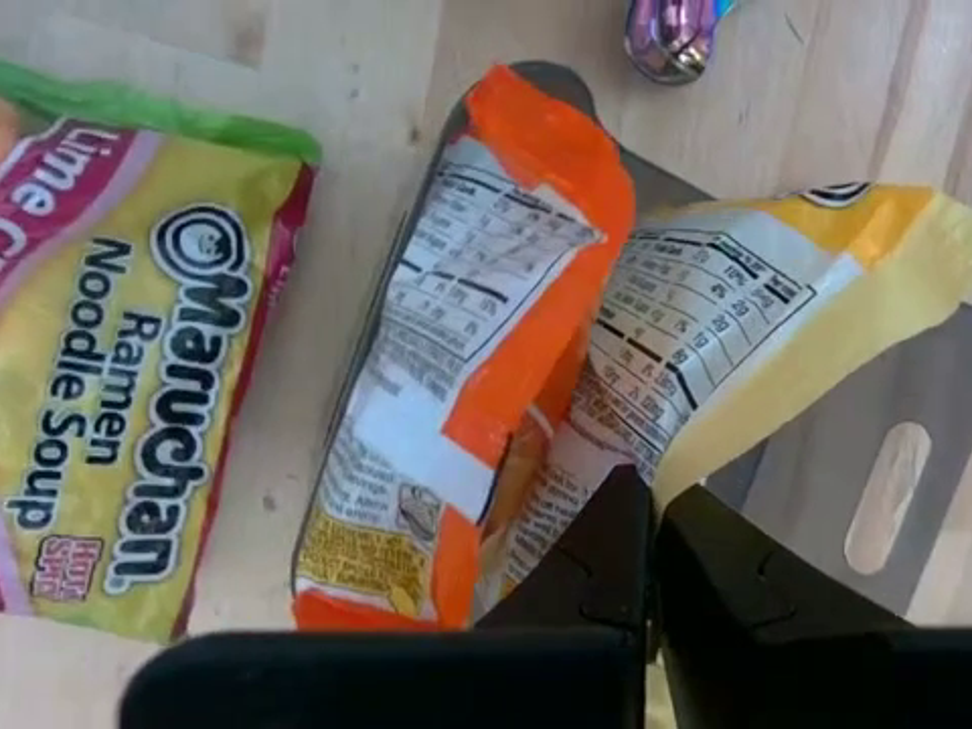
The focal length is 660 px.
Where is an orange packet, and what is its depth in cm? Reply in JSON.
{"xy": [470, 365], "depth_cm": 9.0}
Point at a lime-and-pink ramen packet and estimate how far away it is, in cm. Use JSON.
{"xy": [106, 385], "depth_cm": 14.9}
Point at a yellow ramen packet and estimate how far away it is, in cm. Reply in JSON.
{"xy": [774, 325], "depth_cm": 9.9}
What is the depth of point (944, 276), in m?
0.10
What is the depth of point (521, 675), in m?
0.04
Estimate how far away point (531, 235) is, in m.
0.09
